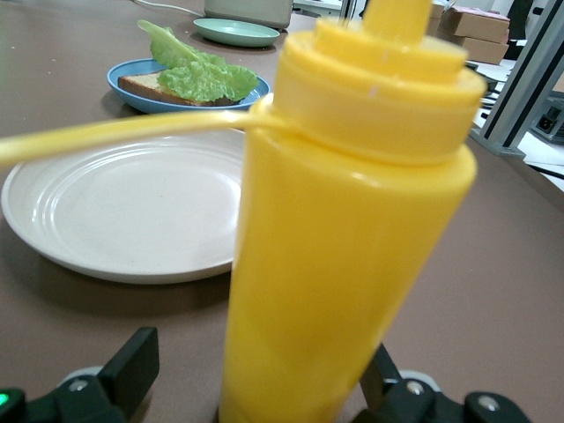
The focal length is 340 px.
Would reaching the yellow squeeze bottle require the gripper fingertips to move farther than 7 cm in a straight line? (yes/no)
Yes.

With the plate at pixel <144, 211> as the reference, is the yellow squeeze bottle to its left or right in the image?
Right.

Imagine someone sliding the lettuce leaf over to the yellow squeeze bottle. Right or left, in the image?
Right.

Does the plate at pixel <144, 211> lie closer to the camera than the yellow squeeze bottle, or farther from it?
Farther.

